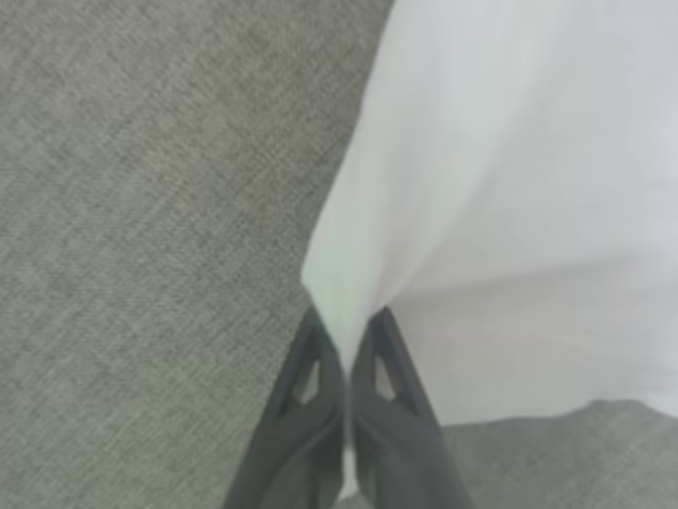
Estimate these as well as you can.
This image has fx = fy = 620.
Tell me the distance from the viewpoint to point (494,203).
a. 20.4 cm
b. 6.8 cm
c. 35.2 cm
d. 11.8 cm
d. 11.8 cm
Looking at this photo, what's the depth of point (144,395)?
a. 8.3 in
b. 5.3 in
b. 5.3 in
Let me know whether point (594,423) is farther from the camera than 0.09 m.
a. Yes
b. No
a. Yes
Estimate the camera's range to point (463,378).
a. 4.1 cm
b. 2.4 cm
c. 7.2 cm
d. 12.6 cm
d. 12.6 cm
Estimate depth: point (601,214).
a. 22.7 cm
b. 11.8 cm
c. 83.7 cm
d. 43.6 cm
b. 11.8 cm
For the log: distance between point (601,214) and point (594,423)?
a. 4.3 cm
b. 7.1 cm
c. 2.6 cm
a. 4.3 cm
